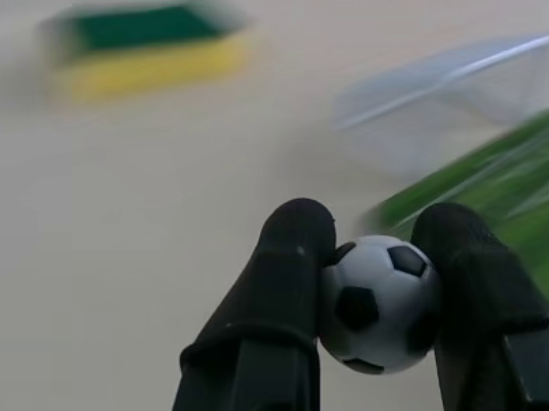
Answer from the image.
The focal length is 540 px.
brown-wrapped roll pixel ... No brown-wrapped roll in view
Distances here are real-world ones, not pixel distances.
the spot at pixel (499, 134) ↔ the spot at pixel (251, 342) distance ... 0.291 m
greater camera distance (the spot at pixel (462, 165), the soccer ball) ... The spot at pixel (462, 165)
